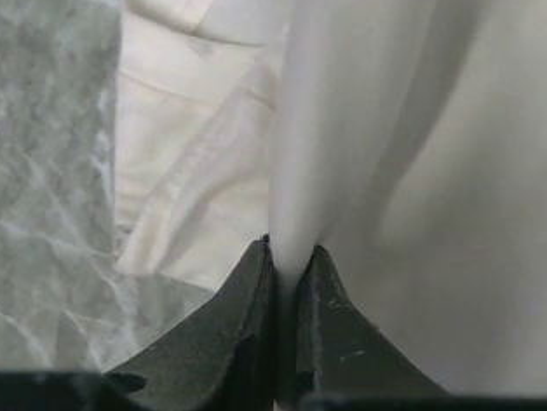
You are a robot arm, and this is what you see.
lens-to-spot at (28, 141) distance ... 25.8cm
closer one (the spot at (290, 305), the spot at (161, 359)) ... The spot at (161, 359)
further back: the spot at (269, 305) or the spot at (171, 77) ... The spot at (171, 77)
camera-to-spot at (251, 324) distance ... 9.9cm
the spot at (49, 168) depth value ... 25.4cm
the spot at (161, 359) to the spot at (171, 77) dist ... 16.0cm
